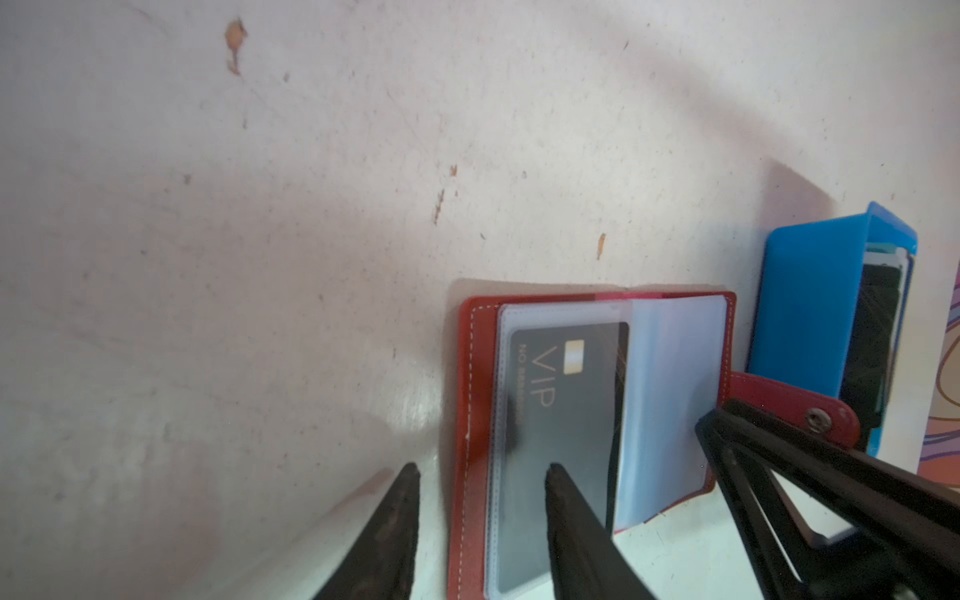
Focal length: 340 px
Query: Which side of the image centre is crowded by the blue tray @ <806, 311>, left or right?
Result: right
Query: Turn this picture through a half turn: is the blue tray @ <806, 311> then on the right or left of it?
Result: left
